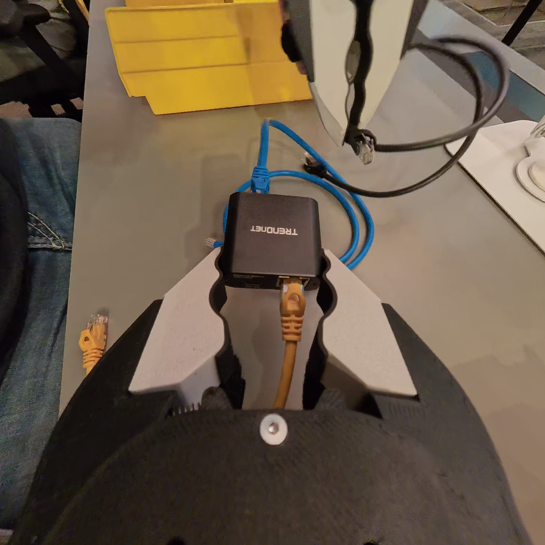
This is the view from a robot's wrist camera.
Along the camera's viewing axis, point (250, 262) is 0.114m out.
Along the camera's viewing axis, point (237, 375) is 0.178m out.
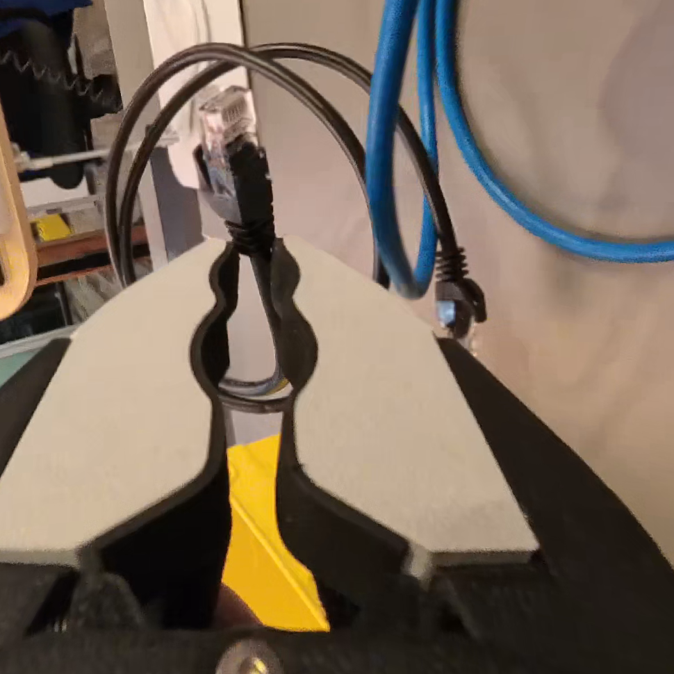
Along the camera's viewing axis, point (504, 569) is 0.068m out.
Along the camera's viewing axis, point (547, 329) is 0.227m out.
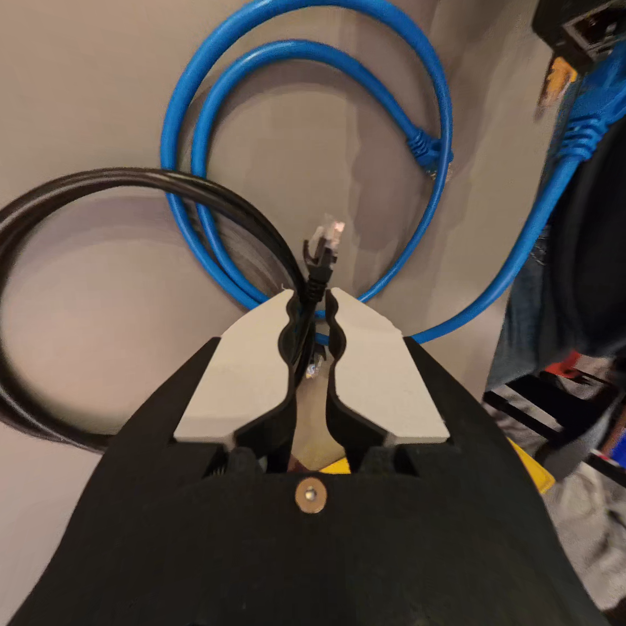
Along the camera's viewing axis, point (32, 409) is 0.116m out.
Along the camera's viewing axis, point (100, 164) is 0.101m out.
